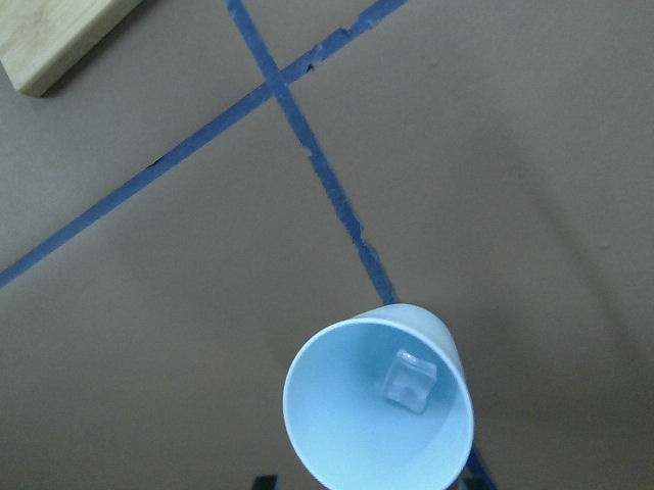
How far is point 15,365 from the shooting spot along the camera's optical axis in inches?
14.01

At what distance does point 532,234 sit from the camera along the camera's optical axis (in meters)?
0.241

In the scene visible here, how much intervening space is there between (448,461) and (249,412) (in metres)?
0.147

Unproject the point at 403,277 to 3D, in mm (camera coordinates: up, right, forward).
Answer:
(-19, 42, 262)

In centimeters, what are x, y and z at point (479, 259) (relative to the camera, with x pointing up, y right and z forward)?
(-0.9, 8.0, 24.9)

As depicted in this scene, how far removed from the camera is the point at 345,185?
268 millimetres

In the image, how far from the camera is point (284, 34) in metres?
0.272

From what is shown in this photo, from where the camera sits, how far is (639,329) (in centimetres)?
22.9

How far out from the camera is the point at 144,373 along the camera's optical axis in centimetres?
32.0

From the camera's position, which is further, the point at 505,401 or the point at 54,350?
the point at 54,350

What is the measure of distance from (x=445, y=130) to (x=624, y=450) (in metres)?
0.186

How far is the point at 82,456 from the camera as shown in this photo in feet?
1.125

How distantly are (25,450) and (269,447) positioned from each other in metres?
0.208

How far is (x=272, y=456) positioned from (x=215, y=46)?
0.838ft

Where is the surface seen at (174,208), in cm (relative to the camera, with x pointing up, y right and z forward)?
(2.2, -9.9, 30.4)

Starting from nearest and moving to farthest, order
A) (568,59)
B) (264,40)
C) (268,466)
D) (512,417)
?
(568,59), (512,417), (264,40), (268,466)

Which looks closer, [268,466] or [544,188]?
[544,188]

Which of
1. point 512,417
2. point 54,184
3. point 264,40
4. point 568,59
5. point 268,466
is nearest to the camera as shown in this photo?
point 568,59

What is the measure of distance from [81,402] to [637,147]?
0.380 m

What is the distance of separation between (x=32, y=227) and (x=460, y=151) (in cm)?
30.0

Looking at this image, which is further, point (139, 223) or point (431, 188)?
point (139, 223)

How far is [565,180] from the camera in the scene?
0.234m

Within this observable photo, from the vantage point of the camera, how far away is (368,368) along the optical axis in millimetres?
259
